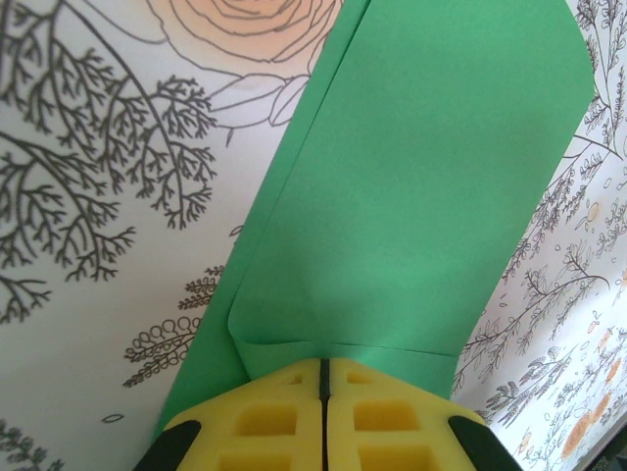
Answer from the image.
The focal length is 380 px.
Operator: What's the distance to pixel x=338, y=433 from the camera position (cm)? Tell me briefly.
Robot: The camera's distance to pixel x=338, y=433 comes out to 6.0 cm.
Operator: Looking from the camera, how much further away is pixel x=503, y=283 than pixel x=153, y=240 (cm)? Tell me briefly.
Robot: Depth-wise, pixel x=503, y=283 exceeds pixel x=153, y=240 by 7.5 cm.
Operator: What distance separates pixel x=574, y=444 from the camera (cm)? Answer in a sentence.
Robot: Relative to the camera, pixel x=574, y=444 sits at a depth of 28.5 cm.
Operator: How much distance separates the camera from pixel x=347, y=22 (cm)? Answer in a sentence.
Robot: From the viewpoint of this photo, pixel x=347, y=22 is 6.9 cm away.
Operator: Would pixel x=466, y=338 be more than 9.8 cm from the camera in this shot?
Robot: yes
